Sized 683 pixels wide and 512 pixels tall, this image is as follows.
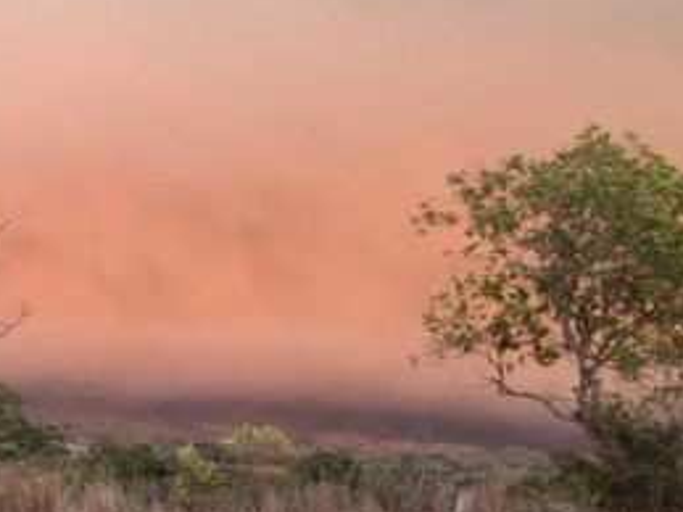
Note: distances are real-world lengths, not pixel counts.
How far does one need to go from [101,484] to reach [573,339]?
2101 centimetres

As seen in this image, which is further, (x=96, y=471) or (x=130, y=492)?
(x=96, y=471)

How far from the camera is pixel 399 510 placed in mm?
12248

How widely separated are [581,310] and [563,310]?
0.49 metres

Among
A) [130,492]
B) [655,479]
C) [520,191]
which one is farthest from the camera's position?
[520,191]

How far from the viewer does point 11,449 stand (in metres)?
28.7

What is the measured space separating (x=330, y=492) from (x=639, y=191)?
22107 mm

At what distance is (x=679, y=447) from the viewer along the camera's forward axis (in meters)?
11.5

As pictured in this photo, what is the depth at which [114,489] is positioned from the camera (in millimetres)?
13579

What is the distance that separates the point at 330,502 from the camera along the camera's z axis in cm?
1226

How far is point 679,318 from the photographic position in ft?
110

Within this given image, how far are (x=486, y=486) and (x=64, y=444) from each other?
60.7 feet

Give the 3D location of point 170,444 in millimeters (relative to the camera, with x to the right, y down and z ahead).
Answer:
(-3597, 3960, 29581)

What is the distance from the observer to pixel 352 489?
1268cm

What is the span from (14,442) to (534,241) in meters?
12.9

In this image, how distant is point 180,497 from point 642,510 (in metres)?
4.49

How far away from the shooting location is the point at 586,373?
3311cm

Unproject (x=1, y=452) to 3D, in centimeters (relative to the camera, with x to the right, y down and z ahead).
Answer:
(-683, 394, 2805)

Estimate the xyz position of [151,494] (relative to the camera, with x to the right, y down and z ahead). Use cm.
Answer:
(-186, 234, 1379)

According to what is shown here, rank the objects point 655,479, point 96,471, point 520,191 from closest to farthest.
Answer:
point 655,479
point 96,471
point 520,191

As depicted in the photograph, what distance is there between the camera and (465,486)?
1205cm
